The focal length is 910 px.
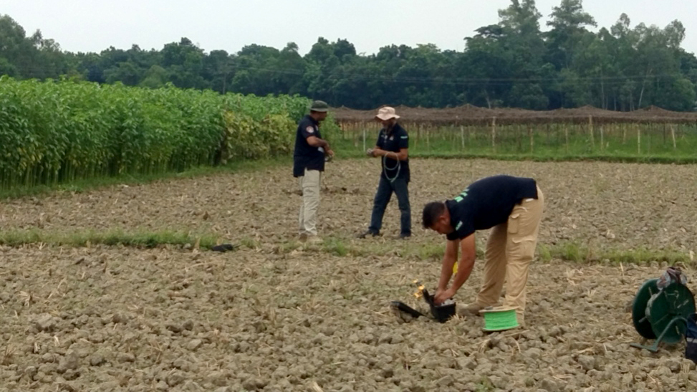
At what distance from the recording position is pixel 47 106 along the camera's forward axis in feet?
58.8

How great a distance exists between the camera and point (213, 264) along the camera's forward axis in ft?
31.0

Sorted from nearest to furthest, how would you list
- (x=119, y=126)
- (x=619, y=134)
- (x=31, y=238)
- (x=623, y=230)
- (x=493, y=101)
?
(x=31, y=238) < (x=623, y=230) < (x=119, y=126) < (x=619, y=134) < (x=493, y=101)

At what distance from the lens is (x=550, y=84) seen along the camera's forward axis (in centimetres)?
7144

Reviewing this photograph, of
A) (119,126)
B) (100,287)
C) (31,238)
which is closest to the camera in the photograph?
(100,287)

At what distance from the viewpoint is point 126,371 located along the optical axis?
589 cm

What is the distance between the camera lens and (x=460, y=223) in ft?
22.0

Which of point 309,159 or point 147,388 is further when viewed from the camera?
point 309,159

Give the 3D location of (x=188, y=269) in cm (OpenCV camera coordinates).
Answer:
(-163, 75, 918)

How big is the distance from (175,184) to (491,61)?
53925mm

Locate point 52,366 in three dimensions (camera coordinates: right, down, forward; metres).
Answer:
(-1.94, 1.12, 5.95)

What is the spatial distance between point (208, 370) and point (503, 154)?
30588 millimetres

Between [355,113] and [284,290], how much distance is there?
38.4m

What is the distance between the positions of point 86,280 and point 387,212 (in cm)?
745

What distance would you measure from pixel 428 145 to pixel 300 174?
98.0 feet

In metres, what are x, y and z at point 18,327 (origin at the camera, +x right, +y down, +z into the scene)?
(-2.55, 1.01, 6.99)

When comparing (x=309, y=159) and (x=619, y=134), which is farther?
(x=619, y=134)

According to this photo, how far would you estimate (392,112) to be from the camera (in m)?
12.1

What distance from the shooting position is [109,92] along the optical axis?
22.1m

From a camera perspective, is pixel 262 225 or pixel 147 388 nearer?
pixel 147 388

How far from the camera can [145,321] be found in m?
7.05

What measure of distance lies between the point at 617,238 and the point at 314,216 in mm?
4200

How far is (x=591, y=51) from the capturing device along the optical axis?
72812 mm
